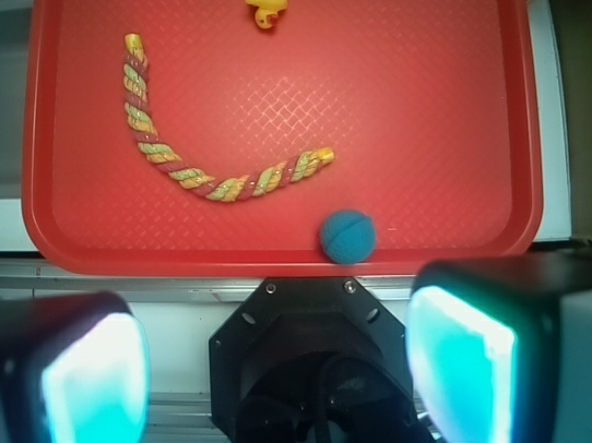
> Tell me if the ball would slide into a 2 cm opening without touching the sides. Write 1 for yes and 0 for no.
0
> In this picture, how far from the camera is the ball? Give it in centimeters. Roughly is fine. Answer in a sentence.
The ball sits about 25 cm away.
